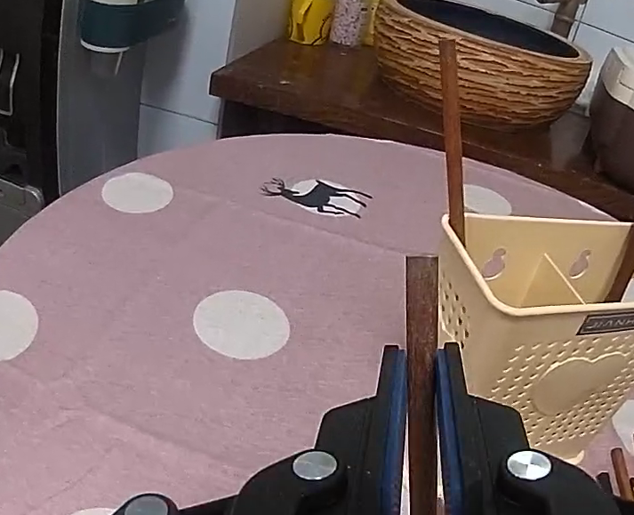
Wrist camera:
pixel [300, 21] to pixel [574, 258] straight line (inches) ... 34.2
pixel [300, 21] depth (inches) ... 39.3
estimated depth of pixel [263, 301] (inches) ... 16.4
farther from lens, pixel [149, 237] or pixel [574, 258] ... pixel [149, 237]
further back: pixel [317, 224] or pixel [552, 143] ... pixel [552, 143]
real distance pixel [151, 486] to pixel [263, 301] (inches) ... 6.9
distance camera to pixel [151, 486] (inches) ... 10.9
